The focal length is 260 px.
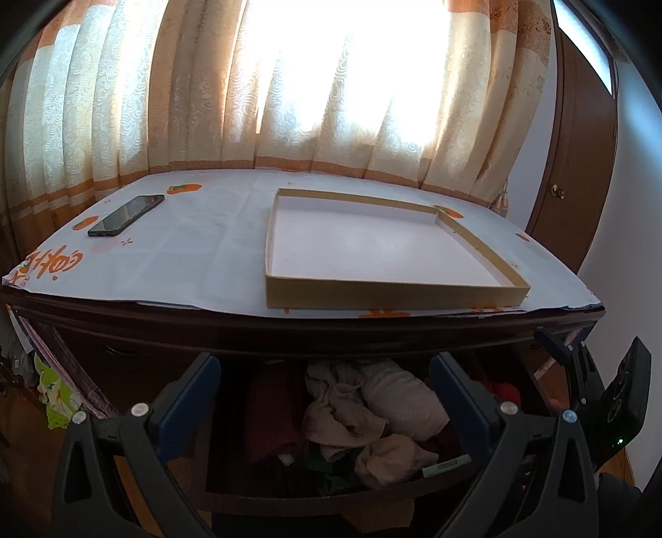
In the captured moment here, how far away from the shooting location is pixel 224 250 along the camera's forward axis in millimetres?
229

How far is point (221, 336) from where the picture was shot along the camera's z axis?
0.165 metres

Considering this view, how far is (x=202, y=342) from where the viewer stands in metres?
0.168

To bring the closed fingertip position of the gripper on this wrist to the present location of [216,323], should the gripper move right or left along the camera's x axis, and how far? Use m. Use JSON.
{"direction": "left", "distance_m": 0.072}

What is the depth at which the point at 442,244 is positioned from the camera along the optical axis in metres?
0.341

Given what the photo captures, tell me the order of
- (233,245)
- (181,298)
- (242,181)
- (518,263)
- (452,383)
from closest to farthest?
(452,383), (181,298), (233,245), (518,263), (242,181)

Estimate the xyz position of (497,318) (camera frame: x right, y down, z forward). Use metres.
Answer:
(0.167, 0.033, 0.203)

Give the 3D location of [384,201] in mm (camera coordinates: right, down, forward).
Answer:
(99, -136, 400)

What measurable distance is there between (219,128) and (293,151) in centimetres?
20.8

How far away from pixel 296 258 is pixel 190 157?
54.2cm

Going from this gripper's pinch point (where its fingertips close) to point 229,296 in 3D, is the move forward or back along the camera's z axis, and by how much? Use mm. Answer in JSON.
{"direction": "forward", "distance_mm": 44}

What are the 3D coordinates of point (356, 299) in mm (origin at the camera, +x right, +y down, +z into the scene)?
(22, 11, 174)

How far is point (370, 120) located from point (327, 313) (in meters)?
0.588

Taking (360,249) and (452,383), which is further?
(360,249)

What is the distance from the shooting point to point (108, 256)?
7.81 inches

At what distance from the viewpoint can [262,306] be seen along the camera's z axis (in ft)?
0.562

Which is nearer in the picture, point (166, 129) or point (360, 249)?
point (360, 249)

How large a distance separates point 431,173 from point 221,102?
0.608m

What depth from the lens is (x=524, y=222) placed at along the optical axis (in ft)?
2.675

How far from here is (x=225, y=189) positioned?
0.416 m

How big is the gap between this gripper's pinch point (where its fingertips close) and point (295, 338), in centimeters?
4.6

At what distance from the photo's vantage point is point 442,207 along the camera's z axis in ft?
1.783

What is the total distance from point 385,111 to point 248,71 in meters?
0.359

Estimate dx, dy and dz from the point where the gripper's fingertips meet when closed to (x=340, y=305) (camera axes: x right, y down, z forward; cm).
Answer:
(1.1, -2.0, 4.4)

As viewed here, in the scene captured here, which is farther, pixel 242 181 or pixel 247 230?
pixel 242 181

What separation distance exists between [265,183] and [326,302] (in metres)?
0.396

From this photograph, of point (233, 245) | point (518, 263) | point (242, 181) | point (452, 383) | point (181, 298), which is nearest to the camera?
point (452, 383)
